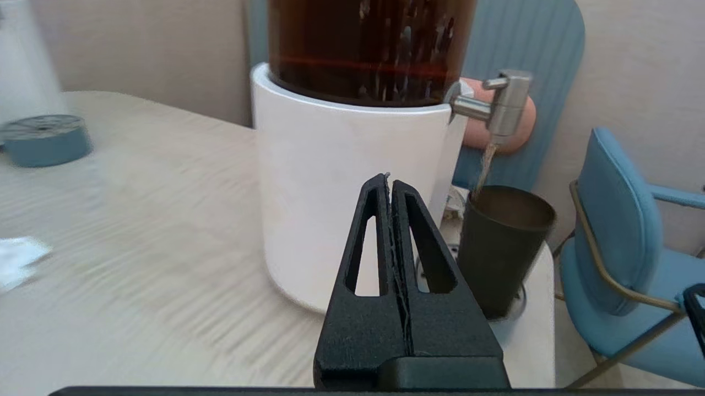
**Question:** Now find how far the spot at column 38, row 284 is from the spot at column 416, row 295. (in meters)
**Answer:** 0.513m

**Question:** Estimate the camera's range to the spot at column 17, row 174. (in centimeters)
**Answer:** 61.3cm

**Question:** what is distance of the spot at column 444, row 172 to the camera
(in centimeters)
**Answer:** 35.3cm

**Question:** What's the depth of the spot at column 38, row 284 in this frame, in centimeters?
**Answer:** 41.7cm

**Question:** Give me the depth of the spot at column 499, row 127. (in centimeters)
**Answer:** 30.9cm

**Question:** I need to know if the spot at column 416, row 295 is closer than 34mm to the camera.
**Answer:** No

